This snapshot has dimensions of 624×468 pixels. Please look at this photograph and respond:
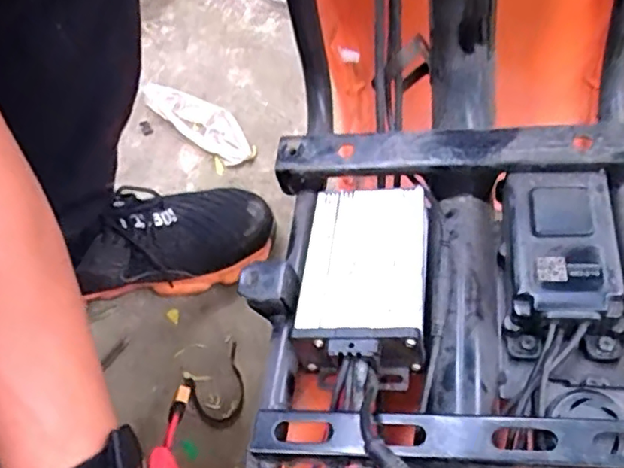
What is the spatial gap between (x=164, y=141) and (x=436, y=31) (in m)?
0.434

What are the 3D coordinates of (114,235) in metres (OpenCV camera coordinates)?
(-0.171, 0.003, 0.536)

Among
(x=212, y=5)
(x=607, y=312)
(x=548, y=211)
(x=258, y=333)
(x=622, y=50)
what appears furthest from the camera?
(x=212, y=5)

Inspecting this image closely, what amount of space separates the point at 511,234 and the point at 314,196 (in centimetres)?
12.8

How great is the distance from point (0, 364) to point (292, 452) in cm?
13.2

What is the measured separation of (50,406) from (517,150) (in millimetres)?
278

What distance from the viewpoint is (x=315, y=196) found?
14.93 inches

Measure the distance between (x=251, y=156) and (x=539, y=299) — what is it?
0.454 metres

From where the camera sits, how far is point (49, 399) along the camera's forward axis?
0.879 feet

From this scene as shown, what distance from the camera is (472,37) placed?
1.187 ft

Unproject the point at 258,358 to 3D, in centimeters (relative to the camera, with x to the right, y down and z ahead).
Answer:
(-5.2, 12.5, 58.0)

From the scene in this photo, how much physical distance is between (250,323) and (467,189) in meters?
0.304

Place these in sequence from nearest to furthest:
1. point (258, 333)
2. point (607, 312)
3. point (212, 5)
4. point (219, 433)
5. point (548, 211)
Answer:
point (607, 312) < point (548, 211) < point (219, 433) < point (258, 333) < point (212, 5)

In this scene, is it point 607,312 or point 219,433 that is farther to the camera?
point 219,433

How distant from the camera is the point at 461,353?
0.302 meters

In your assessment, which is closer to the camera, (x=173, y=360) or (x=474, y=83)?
(x=474, y=83)

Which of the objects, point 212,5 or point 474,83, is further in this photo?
point 212,5

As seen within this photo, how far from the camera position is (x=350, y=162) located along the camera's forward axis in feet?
1.189

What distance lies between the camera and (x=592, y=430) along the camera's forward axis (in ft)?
0.803

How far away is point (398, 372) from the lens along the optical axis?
0.313m

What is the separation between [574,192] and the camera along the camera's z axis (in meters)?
0.319

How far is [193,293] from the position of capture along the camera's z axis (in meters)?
0.601

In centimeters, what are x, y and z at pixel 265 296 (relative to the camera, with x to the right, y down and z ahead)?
(-2.5, 3.5, 32.3)
